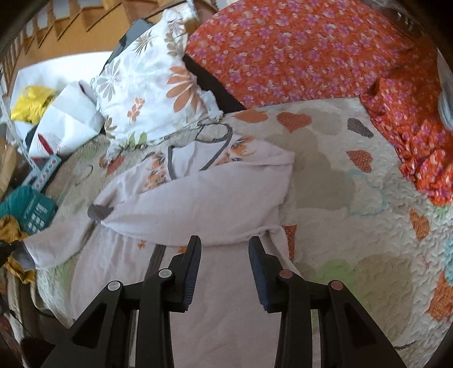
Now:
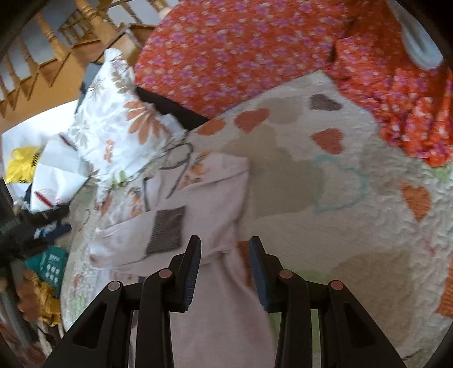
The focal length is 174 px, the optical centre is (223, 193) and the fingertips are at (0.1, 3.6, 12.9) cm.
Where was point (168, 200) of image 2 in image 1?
[202, 172]
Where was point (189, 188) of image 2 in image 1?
[229, 165]
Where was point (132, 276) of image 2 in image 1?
[144, 244]
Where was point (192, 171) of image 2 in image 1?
[234, 150]
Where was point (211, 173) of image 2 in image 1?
[256, 156]
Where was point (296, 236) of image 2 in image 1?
[330, 230]
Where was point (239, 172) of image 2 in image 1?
[286, 163]
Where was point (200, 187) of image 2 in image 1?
[242, 167]
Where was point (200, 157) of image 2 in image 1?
[243, 139]
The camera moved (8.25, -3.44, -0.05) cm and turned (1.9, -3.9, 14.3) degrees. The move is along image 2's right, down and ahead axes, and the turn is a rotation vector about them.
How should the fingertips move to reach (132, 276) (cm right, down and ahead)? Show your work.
Same point in image 1: (144, 244)
Lens distortion: too large to triangulate
Depth by eye ≈ 26.4 cm
Right of the camera ≈ -17.0 cm
Down from the camera ≈ 15.4 cm
From the fingertips = (right, down, depth) − fingertips = (-17.0, 15.4, 26.4) − (0.1, 3.6, 12.9) = (-17.1, 11.8, 13.5) cm
Would closing now pinch that exact spot? no
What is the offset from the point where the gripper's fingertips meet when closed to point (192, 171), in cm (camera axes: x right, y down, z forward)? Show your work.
Same point in image 1: (234, 150)
Lens distortion: small
Without the rotation = (234, 150) rotated by (-1.9, 3.9, -14.3) degrees = (235, 153)
Disparity in x = 235 − 192 = 43 px
Pixels from centre = 235 − 223 = 12 px
Depth = (focal length × move right − pixels from centre × move ahead) / disparity = (174 × 8.25 − 12 × (-0.05)) / 43 = (1435.5 − (-0.6)) / 43 = 1436.1 / 43 = 33.4 cm
Right of the camera ≈ -6.1 cm
Down from the camera ≈ -4.5 cm
From the fingertips = (right, down, depth) − fingertips = (-6.1, -4.5, 33.4) − (0.1, 3.6, 12.9) = (-6.2, -8.1, 20.5) cm
Would closing now pinch that exact spot? no
